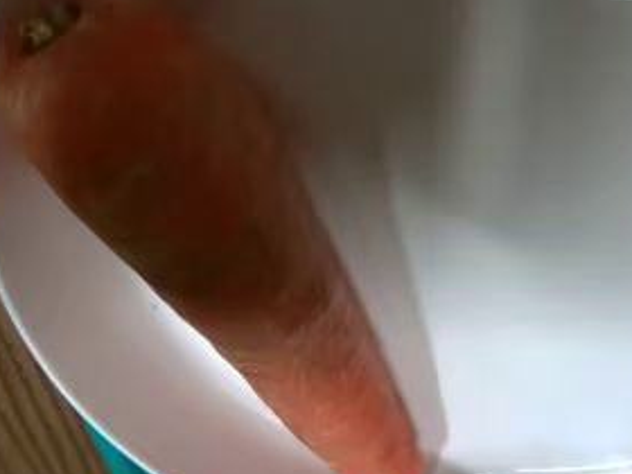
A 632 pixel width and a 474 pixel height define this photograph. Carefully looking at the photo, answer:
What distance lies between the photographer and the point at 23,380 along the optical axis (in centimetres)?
17.1

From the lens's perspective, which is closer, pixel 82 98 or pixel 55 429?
pixel 82 98

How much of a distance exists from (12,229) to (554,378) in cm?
10.7

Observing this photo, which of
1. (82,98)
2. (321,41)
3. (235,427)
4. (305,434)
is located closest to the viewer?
(82,98)

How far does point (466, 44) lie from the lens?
0.342ft

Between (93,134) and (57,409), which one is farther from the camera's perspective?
(57,409)

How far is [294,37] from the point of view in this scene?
10.4 centimetres

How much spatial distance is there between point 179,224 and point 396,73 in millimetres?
41

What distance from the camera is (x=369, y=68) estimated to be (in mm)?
107

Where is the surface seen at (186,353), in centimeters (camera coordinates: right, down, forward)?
(-2.6, 2.3, 14.5)

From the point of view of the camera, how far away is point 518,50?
0.344ft

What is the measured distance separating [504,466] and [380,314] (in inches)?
2.21

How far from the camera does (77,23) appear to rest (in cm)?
8.2

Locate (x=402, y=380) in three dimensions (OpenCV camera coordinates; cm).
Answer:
(1.8, 2.9, 15.3)

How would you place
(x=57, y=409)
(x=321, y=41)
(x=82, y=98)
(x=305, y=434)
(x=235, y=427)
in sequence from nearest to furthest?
1. (x=82, y=98)
2. (x=321, y=41)
3. (x=305, y=434)
4. (x=235, y=427)
5. (x=57, y=409)

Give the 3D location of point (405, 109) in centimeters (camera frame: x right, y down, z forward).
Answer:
(1.3, -2.0, 11.2)

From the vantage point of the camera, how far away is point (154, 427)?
0.142 m

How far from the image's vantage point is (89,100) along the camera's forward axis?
3.15 inches

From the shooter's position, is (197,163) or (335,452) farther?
(335,452)

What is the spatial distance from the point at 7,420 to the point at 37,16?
12.9 centimetres

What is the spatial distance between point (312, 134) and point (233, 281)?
30 mm

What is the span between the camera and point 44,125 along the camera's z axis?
8.2 centimetres
